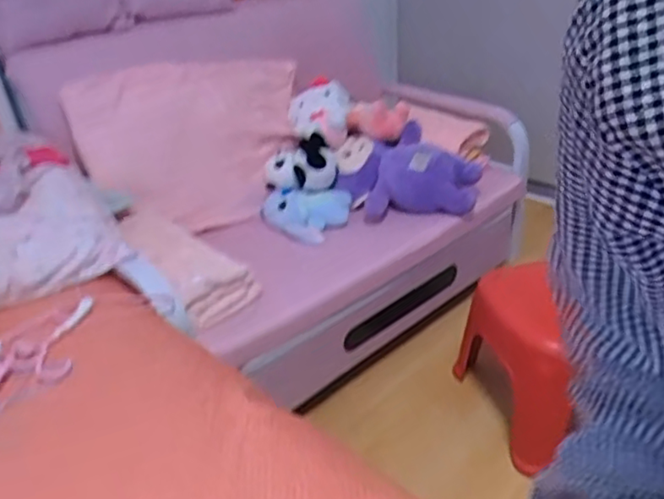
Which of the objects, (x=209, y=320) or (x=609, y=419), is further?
(x=209, y=320)

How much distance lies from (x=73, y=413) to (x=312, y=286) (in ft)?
2.222

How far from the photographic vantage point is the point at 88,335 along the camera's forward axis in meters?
1.096

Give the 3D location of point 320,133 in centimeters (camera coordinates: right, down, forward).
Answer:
(-3.2, -32.1, 175.6)

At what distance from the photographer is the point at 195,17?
1.827 meters

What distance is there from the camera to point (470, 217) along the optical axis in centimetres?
172.4

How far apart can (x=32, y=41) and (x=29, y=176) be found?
431 millimetres

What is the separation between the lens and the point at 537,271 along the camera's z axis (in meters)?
1.364

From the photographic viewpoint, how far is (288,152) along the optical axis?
1.712 meters

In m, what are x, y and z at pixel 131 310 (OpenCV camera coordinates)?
(-0.382, 0.117, 1.208)

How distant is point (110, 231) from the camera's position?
1.484 meters

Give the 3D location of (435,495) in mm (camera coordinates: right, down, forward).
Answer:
(215, 510, 1319)

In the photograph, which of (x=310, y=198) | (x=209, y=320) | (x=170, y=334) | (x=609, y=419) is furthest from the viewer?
(x=310, y=198)

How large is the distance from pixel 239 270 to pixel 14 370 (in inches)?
21.48

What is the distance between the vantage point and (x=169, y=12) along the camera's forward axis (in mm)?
1737

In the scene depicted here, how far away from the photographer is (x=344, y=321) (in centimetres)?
151.6

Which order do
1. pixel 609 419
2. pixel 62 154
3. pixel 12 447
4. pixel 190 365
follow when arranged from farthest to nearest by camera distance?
pixel 62 154 > pixel 190 365 > pixel 12 447 > pixel 609 419

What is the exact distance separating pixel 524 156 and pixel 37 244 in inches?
53.88

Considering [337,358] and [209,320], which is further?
[337,358]

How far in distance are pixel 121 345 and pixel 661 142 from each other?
1014mm

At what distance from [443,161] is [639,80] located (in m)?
1.554

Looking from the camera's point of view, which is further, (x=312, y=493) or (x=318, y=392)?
(x=318, y=392)

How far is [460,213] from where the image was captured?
1.710m
